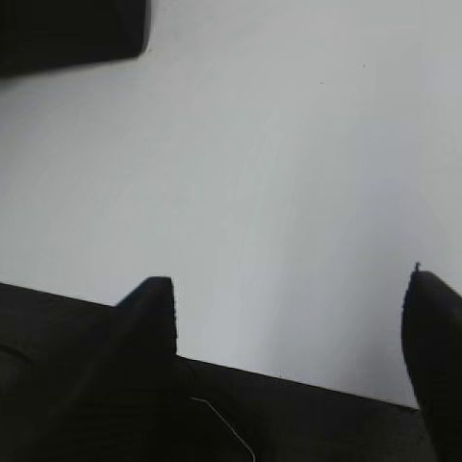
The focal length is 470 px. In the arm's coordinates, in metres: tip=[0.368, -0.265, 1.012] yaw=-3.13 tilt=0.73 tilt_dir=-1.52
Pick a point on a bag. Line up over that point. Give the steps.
Bag: pixel (64, 34)
Where the gripper would land: (296, 344)
Gap right in the image ≈ -0.180 m
Gap up in the image ≈ 0.236 m
Image right, in the arm's axes = (cos(yaw), sin(yaw)) = (cos(-3.13), sin(-3.13)) = (-1.000, -0.012)
Image up, in the arm's axes = (-sin(yaw), cos(yaw)) = (0.012, -1.000)
Move = gap right · image right + gap up · image up = -0.180 · (-1.000, -0.012) + 0.236 · (0.012, -1.000) = (0.183, -0.234) m
Goal = tip + move = (0.368, -0.265) + (0.183, -0.234) = (0.551, -0.499) m
Distance to move = √(0.183² + (-0.234)²) = 0.297 m
Lined up before moving (within 0.02 m)? 0.297 ≥ 0.02, so no
